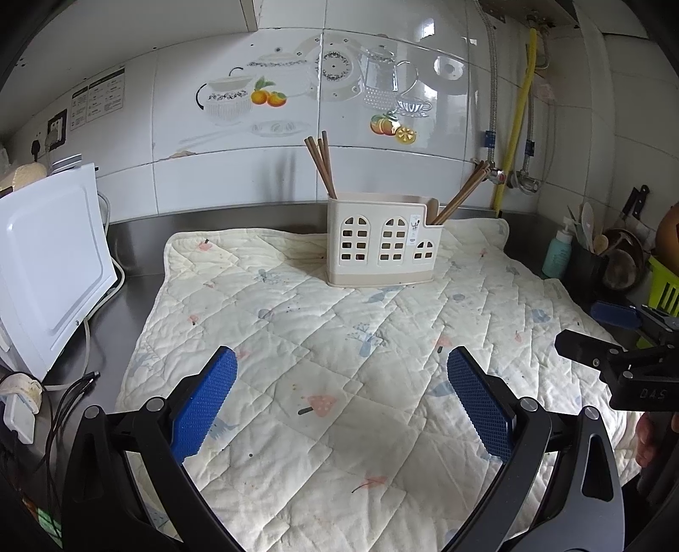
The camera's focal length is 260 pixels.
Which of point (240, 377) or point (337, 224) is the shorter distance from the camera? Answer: Point (240, 377) is nearer the lens.
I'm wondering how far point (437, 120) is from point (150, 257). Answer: About 0.672 m, straight-line.
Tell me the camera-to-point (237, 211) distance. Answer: Roughly 0.445 m from the viewpoint.
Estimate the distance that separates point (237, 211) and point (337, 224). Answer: Somewhere around 0.200 m.
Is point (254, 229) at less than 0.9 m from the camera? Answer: yes
